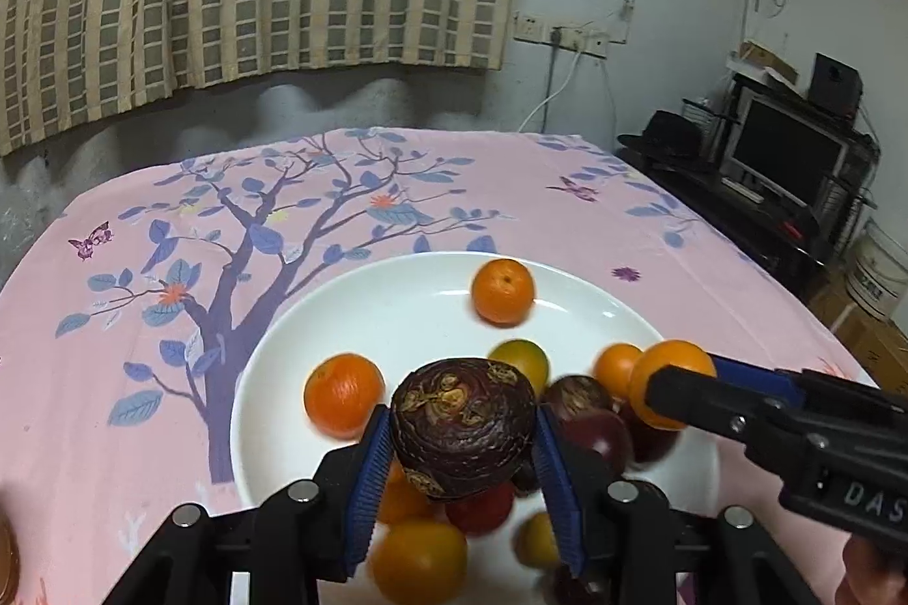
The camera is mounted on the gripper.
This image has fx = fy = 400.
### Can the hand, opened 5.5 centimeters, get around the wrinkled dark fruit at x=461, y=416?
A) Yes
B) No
A

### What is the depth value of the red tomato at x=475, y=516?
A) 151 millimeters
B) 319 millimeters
A

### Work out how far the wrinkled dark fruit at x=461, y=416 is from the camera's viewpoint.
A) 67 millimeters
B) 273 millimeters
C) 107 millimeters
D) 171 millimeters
C

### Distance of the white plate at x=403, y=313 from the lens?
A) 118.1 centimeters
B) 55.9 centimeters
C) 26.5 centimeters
C

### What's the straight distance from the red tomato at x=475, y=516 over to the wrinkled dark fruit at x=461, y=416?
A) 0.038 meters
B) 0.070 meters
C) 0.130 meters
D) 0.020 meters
B

